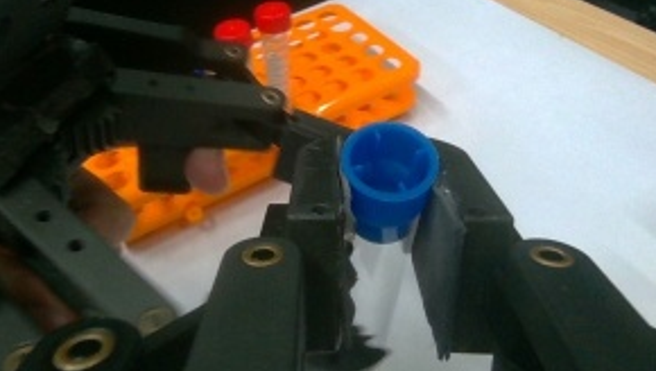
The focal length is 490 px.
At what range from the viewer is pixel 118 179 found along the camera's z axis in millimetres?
306

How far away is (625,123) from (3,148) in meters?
0.39

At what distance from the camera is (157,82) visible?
0.14 meters

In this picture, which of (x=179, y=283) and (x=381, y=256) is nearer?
(x=381, y=256)

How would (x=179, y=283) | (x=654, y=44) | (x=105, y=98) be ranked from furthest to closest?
(x=654, y=44) > (x=179, y=283) > (x=105, y=98)

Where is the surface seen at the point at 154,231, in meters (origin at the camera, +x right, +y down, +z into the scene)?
(-0.116, 0.031, 0.333)

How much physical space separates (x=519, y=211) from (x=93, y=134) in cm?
26.0

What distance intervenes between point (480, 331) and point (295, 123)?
0.08 m

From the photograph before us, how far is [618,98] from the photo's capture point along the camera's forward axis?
0.38 m

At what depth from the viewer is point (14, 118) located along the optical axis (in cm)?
11.7

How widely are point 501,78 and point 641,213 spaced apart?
15.7cm

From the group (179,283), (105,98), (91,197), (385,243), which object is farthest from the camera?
(179,283)

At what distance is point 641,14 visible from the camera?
143.1cm

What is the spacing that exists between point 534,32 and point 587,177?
0.597 feet

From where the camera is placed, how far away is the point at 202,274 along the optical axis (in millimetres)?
308

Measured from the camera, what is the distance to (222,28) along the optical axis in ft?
0.88

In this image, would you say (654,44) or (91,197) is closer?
(91,197)

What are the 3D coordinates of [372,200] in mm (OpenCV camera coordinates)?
(8, 2, 86)

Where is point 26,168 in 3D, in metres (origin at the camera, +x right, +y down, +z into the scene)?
(-0.073, -0.004, 0.119)

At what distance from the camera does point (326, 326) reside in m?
0.08

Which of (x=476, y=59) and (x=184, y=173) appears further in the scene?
(x=476, y=59)

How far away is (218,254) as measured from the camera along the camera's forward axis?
31.6 cm

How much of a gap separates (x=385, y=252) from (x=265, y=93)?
0.07 meters
